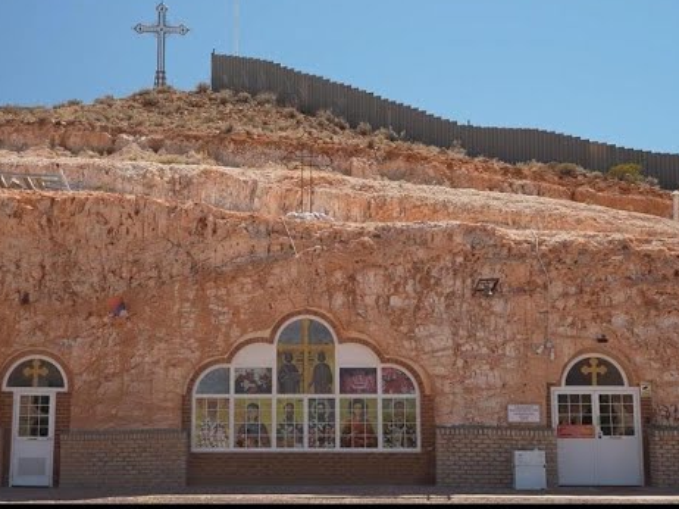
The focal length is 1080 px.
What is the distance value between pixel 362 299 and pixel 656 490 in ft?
20.2

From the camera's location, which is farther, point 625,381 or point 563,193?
point 563,193

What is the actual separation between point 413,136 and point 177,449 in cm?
2112

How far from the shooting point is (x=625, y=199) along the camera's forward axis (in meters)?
33.8

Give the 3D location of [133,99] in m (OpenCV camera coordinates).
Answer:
(-8.20, -6.16, 42.49)

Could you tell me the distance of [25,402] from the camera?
19911mm

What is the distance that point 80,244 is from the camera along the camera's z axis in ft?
66.7

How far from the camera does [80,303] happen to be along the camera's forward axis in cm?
1990

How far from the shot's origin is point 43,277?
20.1 metres

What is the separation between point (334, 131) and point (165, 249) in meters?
18.8

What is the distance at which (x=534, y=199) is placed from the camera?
91.6 ft

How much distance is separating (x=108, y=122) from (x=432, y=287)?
724 inches

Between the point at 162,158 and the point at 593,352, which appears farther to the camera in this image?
the point at 162,158

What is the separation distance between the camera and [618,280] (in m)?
20.1

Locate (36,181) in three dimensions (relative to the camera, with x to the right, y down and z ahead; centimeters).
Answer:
(-730, -175, 2565)

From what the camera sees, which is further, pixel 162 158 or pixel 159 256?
pixel 162 158

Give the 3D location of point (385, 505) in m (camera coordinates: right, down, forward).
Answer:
(0.65, 3.55, 15.35)

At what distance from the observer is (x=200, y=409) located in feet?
65.5

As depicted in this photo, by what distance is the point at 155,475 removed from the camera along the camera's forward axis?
19.4 metres

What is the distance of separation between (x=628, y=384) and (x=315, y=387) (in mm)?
5728

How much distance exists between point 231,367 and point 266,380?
0.70 meters
